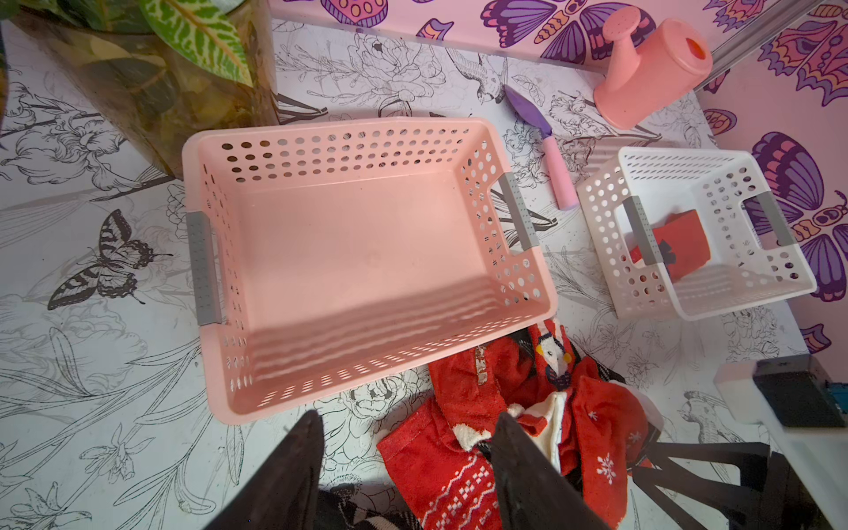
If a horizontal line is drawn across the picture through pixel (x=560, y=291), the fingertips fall below it.
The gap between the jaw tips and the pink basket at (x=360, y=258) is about 24.1cm.
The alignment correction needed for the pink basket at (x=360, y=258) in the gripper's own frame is 5.3cm left and 5.7cm down.
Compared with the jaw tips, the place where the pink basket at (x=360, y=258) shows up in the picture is higher.
